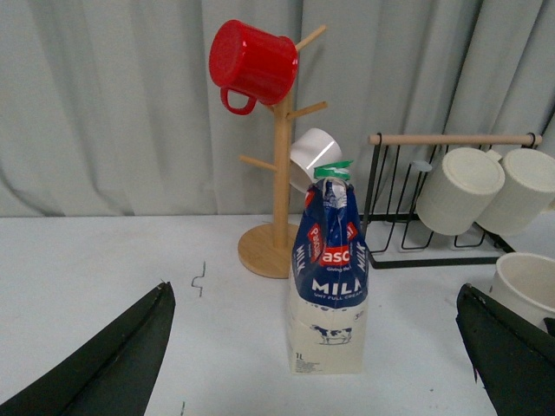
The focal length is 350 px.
**After a 90-degree clockwise rotation of the image, is the cup positioned above or below the red mug?**
below

**Zoomed in at the top of this image and scrolling down, which of the red mug or the cup comes into view first?**
the red mug

**Pulling the cup to centre it in the picture: is the trailing edge its left or right side?**
right

**If the wooden mug tree and the red mug were lined up directly in front of the lens without changing how far each is from it, which would be at least partly hidden, the wooden mug tree or the red mug?**
the wooden mug tree

